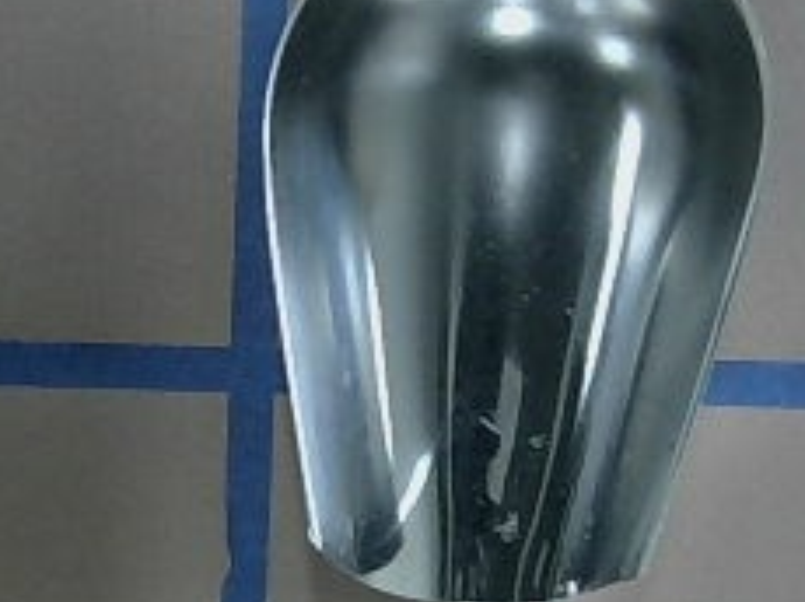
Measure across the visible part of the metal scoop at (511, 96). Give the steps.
True span ≈ 9.5 cm
Endpoints: (271, 96), (764, 96)
Span in the image = 764 − 271 = 493 px
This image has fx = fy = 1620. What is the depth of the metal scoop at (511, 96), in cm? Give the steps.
Depth = focal length × true span ÷ span in the image = 1620 × 9.5 ÷ 493 = 31.2 cm
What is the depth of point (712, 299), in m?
0.321
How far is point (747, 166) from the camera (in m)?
0.314
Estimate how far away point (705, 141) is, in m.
0.315
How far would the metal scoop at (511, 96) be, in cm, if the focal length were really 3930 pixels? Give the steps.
Depth = focal length × true span ÷ span in the image = 3930 × 9.5 ÷ 493 = 75.7 cm
